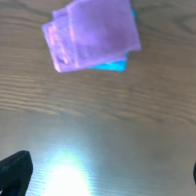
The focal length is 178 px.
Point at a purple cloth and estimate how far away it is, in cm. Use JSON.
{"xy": [95, 32], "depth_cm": 32.7}
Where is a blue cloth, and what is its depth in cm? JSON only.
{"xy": [110, 67], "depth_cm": 40.0}
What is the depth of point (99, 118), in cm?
40.6
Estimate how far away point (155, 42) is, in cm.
42.5
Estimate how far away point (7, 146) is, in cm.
39.1
